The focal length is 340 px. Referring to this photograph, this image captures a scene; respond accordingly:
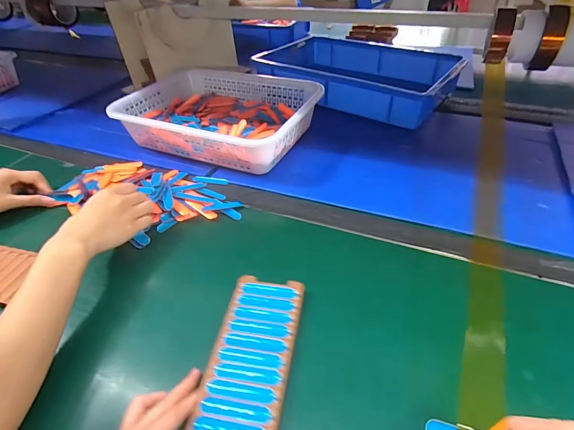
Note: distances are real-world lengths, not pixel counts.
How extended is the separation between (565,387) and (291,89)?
2.053 feet

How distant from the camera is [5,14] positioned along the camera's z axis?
3.992ft

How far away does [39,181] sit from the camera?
54.9 cm

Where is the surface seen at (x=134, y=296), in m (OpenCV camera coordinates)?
(-0.182, 0.098, 0.411)

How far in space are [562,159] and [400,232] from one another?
1.196 feet

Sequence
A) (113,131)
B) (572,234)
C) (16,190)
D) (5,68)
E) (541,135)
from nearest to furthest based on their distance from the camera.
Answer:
(572,234) → (16,190) → (541,135) → (113,131) → (5,68)

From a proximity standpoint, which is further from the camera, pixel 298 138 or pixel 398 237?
pixel 298 138

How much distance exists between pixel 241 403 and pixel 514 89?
1156 millimetres

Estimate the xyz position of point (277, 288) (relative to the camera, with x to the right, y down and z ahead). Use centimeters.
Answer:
(-1.1, 8.4, 39.0)

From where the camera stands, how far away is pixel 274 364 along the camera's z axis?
32.6 cm

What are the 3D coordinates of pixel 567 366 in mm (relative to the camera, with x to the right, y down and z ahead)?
(269, 145, 320)

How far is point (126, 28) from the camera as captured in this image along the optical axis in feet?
2.733

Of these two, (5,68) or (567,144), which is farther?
(5,68)

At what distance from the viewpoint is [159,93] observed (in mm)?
744

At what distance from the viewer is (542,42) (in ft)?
1.821

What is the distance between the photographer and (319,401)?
1.042 feet

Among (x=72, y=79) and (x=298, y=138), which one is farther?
(x=72, y=79)

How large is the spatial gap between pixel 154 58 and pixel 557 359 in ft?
2.874

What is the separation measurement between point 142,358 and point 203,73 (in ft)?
2.077

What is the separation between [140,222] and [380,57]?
0.742 m

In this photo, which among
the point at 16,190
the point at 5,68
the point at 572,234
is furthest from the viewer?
the point at 5,68

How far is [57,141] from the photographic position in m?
0.707

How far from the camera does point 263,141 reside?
53.3cm
